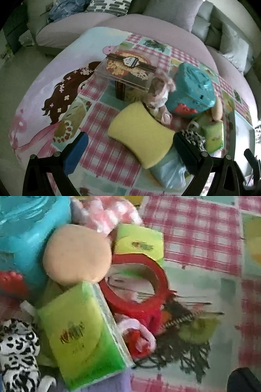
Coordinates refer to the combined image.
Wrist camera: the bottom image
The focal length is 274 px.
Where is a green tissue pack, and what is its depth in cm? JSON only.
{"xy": [83, 333], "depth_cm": 17.3}
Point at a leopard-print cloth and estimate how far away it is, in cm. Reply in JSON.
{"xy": [11, 365], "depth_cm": 16.3}
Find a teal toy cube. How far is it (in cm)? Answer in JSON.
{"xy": [19, 237], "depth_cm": 18.6}
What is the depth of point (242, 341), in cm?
21.3
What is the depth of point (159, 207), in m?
0.34
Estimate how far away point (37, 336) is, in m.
0.19
